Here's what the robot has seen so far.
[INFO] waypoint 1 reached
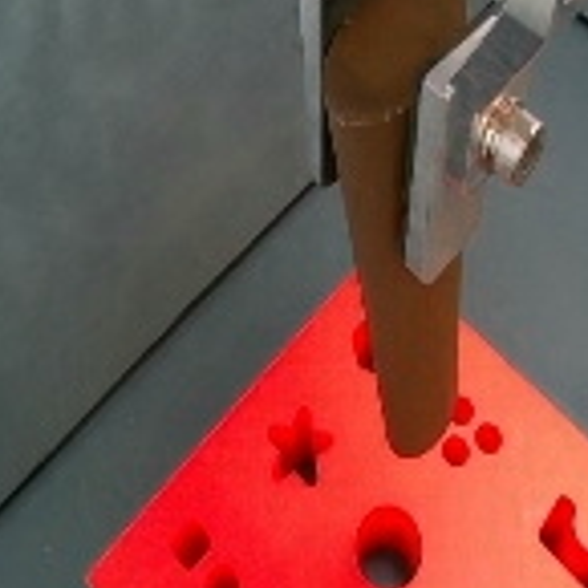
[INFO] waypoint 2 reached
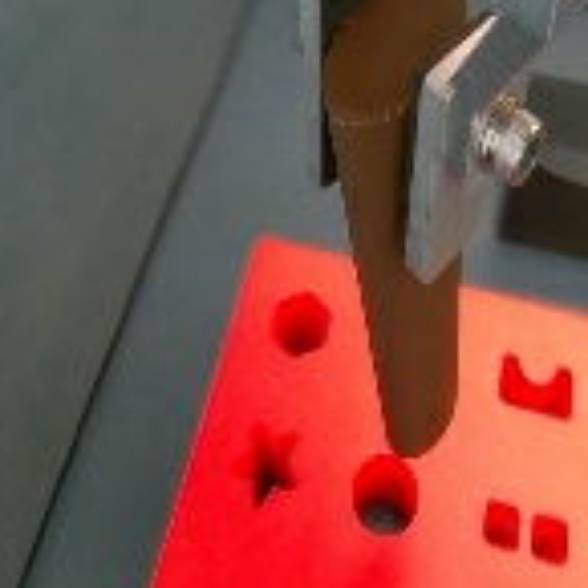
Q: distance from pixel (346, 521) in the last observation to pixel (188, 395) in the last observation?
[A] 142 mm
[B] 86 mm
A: A
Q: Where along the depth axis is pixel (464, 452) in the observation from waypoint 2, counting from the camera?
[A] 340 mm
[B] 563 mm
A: A
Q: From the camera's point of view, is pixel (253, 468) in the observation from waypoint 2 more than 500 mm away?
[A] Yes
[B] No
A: B
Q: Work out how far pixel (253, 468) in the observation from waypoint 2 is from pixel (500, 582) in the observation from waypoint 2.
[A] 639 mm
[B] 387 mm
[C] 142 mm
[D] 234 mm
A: C
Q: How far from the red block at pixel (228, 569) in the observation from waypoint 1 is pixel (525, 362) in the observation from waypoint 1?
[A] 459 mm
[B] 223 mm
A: B
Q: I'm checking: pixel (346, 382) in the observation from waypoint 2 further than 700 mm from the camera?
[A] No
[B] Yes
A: A
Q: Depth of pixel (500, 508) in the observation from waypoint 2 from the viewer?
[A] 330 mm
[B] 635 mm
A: A
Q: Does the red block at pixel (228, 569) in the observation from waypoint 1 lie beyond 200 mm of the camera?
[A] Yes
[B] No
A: A
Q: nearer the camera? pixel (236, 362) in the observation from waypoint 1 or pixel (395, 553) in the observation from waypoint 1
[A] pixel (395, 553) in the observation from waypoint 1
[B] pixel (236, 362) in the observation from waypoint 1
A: A
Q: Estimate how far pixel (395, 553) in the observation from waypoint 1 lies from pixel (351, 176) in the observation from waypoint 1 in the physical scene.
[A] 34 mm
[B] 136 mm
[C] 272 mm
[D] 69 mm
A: C
